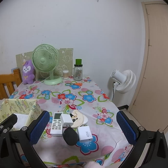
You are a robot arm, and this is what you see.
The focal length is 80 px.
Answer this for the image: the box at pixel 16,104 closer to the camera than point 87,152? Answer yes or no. No.
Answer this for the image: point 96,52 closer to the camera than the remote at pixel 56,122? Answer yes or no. No.
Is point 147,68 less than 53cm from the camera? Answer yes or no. No.
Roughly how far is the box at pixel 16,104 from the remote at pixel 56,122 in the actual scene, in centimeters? 22.1cm.
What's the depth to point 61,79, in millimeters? 670mm.
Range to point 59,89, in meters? 0.551m.
